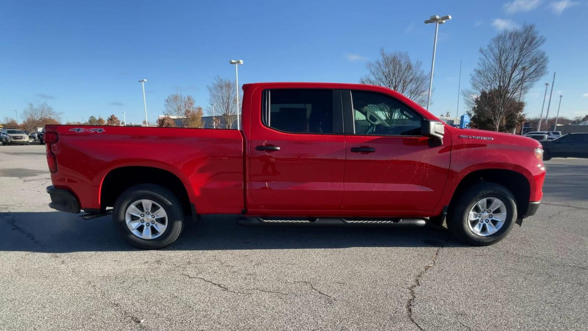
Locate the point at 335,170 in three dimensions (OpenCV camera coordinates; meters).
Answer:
(0.48, 0.06, 3.57)

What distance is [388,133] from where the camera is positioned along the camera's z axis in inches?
144

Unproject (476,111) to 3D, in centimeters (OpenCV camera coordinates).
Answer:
(1715, -503, 2906)

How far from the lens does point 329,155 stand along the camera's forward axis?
139 inches

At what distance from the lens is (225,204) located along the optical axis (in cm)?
367

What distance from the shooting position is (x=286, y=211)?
3.74m

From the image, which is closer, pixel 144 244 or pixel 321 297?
pixel 321 297

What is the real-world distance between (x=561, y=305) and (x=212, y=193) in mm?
3495

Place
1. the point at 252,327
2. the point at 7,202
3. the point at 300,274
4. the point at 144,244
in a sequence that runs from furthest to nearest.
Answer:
the point at 7,202 > the point at 144,244 > the point at 300,274 > the point at 252,327

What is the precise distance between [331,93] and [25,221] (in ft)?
16.8

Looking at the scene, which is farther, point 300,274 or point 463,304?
point 300,274

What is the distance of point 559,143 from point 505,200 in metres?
17.2

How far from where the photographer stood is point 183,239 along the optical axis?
411 cm

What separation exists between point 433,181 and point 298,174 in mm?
1597

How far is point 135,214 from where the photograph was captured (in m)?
3.68

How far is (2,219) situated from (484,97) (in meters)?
29.7

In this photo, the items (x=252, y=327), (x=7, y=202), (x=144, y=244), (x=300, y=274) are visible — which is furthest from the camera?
(x=7, y=202)

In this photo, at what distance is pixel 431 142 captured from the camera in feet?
11.7

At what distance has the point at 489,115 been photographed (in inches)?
1029

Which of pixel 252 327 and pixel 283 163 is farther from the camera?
pixel 283 163

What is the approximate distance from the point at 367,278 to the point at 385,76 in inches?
796

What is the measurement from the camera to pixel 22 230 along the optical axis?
443cm

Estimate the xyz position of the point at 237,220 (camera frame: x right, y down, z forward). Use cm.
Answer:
(-70, 68, 380)
